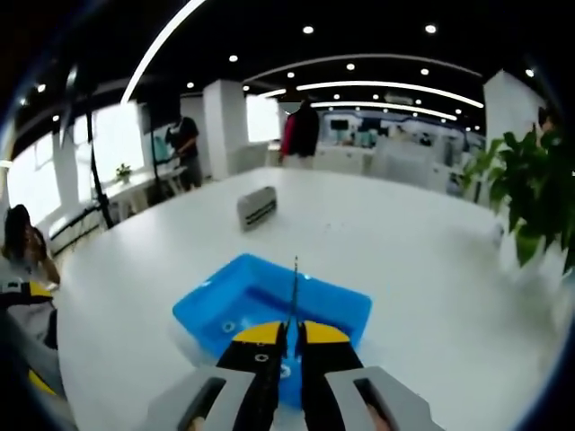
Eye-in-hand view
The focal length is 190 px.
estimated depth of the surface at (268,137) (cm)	516.0
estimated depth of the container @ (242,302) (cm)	23.3
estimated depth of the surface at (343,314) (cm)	18.6
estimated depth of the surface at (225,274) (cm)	22.0
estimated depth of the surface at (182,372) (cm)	13.8
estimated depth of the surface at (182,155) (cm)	198.7
